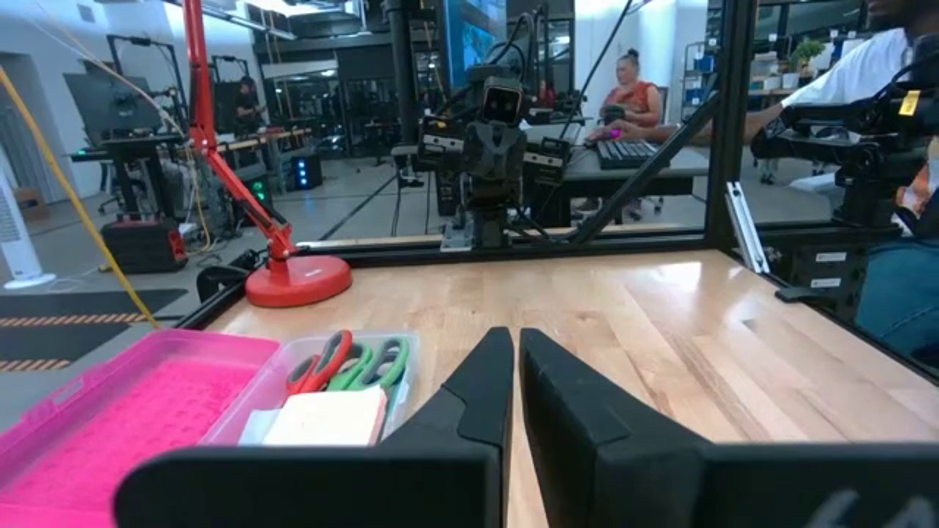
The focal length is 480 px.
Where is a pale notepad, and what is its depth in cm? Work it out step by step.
Location: (324, 418)
Endpoints: (278, 415), (383, 415)
Size in the image = 383 - 278 = 105 px
Physical size ≈ 7.6 cm
Distance from the camera = focal length × physical size / size in the image = 480 × 7.6 / 105 = 34.7 cm
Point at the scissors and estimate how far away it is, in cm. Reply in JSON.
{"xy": [317, 368], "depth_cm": 40.6}
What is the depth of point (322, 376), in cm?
39.5
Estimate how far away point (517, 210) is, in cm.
80.1
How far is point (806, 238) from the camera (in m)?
0.736
